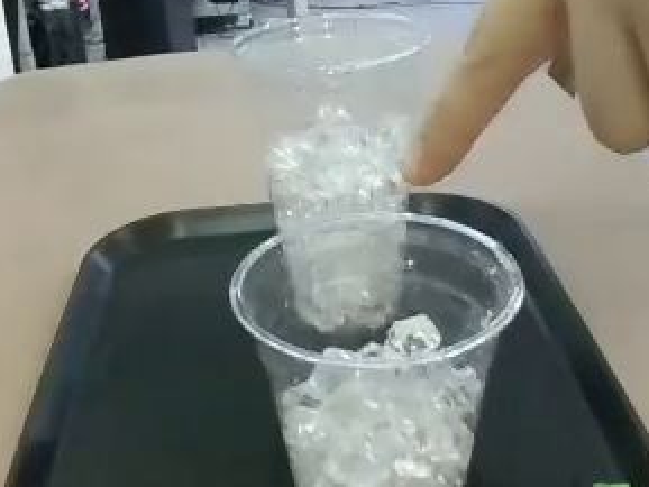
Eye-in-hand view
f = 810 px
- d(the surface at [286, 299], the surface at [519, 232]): 23.1 centimetres
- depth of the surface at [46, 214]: 55.4 centimetres
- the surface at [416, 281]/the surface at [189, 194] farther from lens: The surface at [189, 194]
